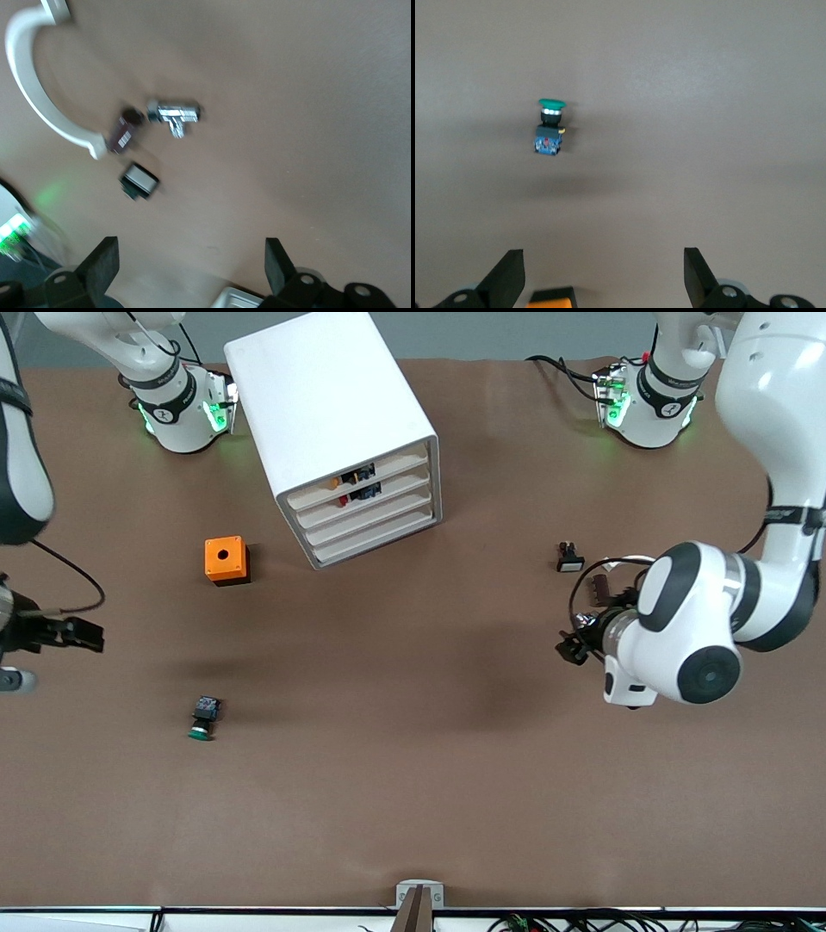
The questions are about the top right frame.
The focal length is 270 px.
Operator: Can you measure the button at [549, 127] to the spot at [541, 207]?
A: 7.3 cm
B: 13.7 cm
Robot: B
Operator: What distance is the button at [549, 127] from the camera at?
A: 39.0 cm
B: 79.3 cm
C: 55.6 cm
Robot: A
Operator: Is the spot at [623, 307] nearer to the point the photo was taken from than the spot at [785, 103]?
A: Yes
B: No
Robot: B
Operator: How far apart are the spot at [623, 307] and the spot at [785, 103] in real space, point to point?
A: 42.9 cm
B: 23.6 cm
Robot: A
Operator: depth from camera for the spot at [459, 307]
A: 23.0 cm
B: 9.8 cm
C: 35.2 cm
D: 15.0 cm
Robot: B
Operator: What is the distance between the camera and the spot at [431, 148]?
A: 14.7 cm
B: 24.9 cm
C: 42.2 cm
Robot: C
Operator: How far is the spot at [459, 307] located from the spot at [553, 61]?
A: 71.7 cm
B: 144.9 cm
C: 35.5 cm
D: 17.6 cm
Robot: C
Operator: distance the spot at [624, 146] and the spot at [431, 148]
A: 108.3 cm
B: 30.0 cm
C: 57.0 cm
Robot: B
